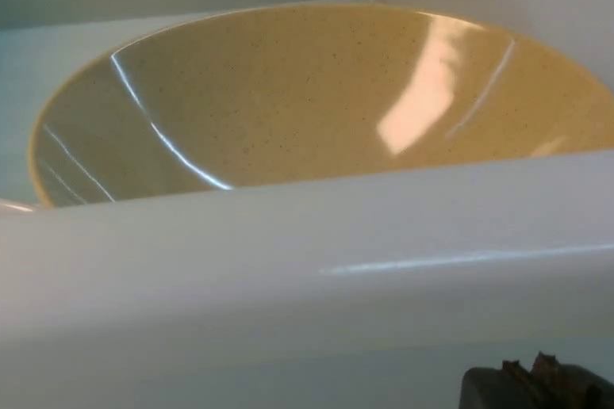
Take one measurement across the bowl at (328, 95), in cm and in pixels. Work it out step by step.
True size ≈ 22.3 cm
Edges: (36, 120), (575, 63)
Apparent size = √((575 - 36)² + (120 - 63)²) = 542 px
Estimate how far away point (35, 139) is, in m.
0.281
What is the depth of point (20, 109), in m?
0.477
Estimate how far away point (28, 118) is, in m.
0.469
